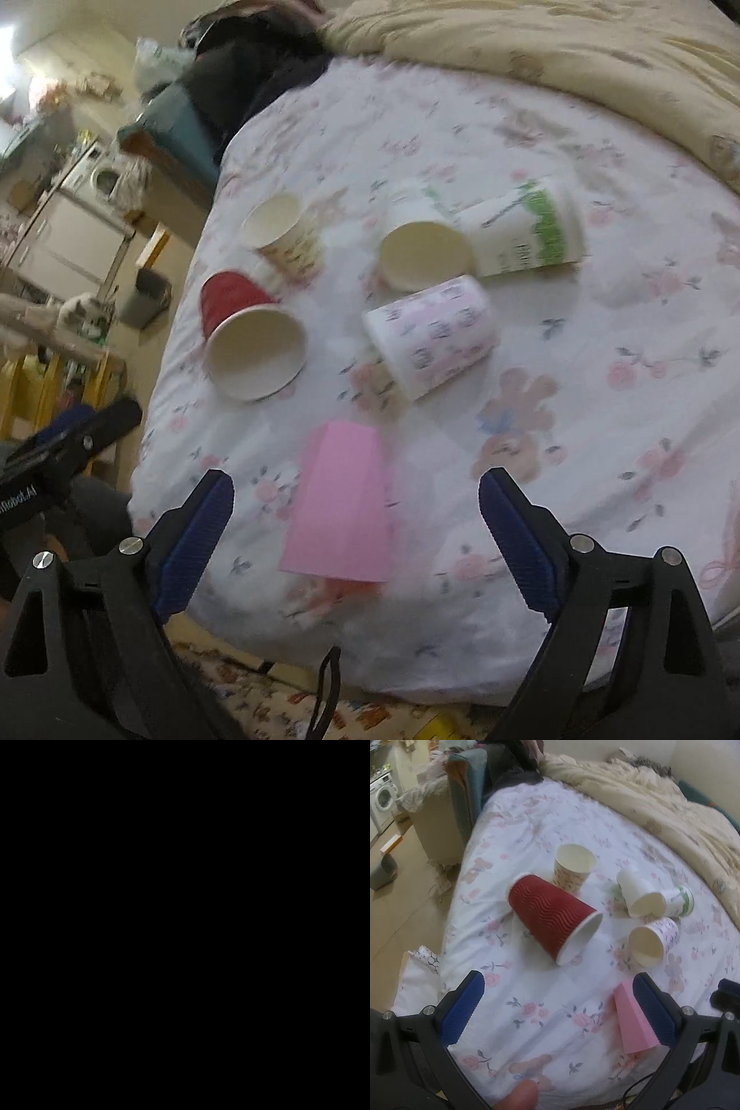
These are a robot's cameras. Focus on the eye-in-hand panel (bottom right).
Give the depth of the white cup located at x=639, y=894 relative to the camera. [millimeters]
260 millimeters
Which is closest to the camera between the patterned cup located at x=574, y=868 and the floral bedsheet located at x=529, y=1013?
the floral bedsheet
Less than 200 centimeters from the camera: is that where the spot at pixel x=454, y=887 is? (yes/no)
yes
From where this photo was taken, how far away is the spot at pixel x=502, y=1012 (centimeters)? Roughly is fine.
19 centimeters
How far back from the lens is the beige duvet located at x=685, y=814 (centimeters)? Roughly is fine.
56 centimeters
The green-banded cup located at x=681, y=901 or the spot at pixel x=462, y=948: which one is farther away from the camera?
the green-banded cup located at x=681, y=901
